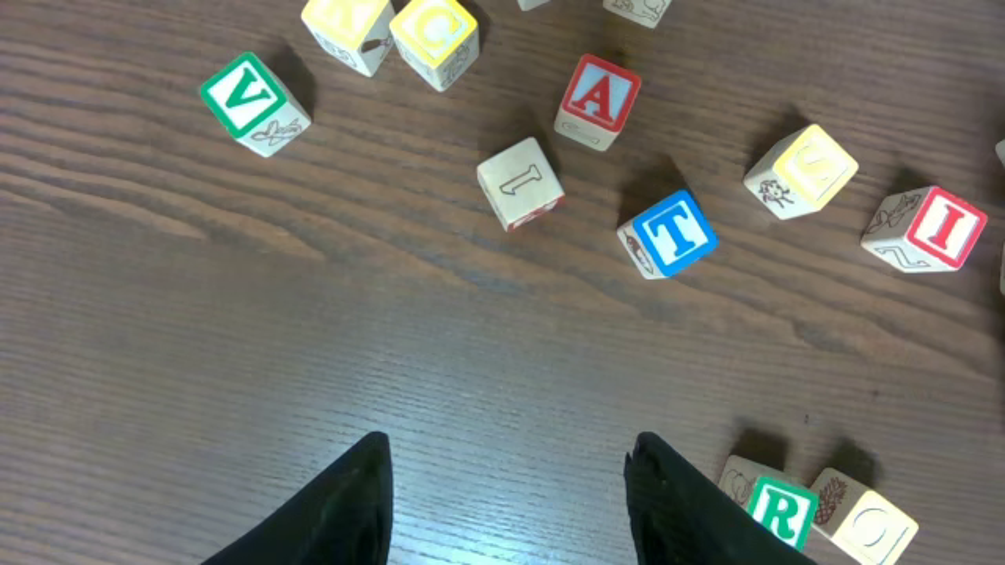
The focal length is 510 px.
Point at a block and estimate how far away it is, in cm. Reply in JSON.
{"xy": [253, 104], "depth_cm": 22.5}
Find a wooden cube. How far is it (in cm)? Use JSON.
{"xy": [518, 179], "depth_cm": 22.6}
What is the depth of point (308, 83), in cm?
25.6
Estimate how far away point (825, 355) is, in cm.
25.9
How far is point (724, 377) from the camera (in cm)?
25.7
